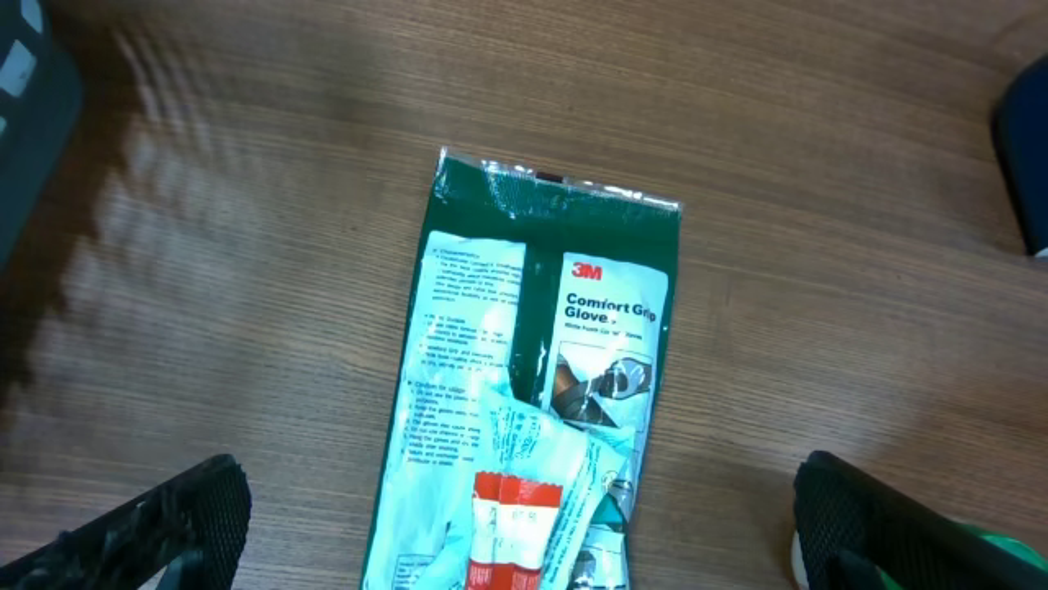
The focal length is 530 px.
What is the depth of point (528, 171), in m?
0.293
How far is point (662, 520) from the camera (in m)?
0.275
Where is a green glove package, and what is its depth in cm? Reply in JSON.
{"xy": [541, 308], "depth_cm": 27.0}
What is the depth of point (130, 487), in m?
0.243
